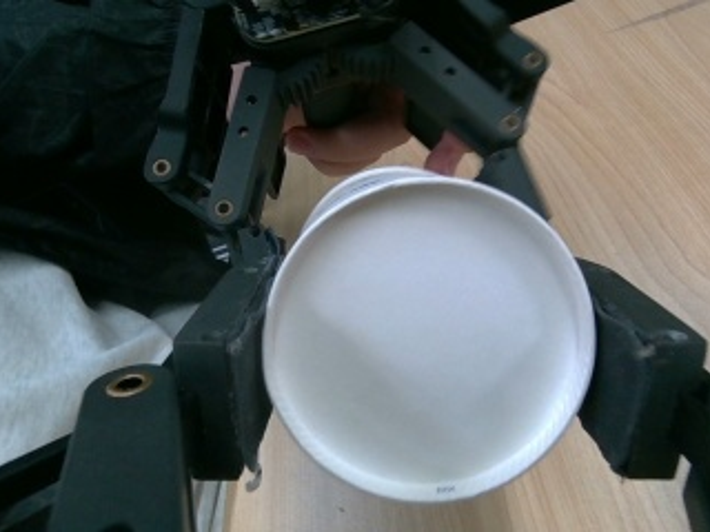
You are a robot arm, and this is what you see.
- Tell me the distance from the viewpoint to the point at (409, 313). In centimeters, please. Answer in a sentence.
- It's roughly 7.4 cm from the lens.
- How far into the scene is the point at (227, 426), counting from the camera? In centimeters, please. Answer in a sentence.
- I'd say 6.9 cm.
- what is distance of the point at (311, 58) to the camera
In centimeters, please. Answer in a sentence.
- I'd estimate 15.0 cm.
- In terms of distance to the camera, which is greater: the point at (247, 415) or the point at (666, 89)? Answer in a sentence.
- The point at (666, 89) is the farther one.
